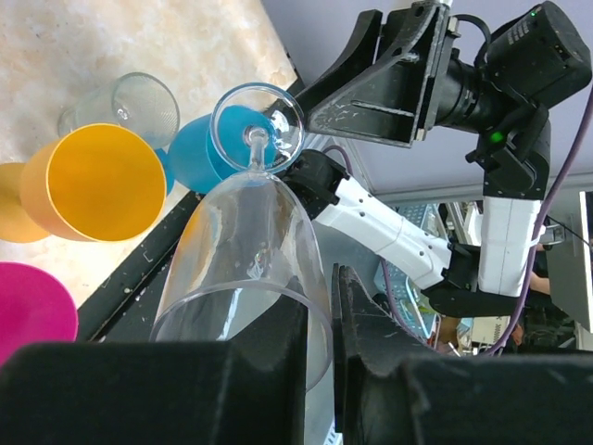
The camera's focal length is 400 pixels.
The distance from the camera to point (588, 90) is 590 mm.
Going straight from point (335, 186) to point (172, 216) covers 214 mm.
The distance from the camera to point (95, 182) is 321 mm.
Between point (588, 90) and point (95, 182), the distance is 693 mm.
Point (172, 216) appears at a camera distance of 527 mm.
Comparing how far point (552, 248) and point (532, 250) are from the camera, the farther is point (552, 248).
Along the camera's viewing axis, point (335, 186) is 530 mm out.
